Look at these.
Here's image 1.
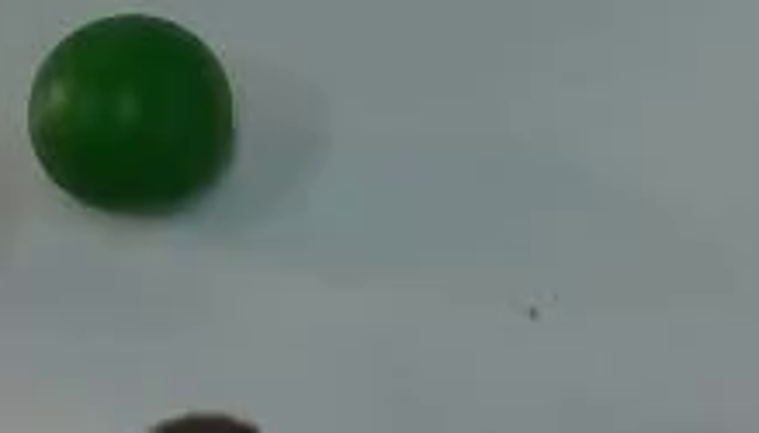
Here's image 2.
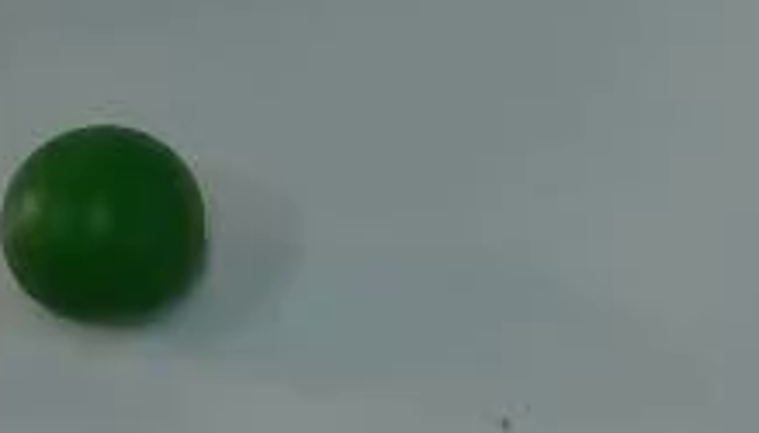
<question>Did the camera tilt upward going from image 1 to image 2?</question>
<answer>yes</answer>
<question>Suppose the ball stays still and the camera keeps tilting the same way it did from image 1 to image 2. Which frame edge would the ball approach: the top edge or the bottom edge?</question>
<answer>the bottom edge</answer>
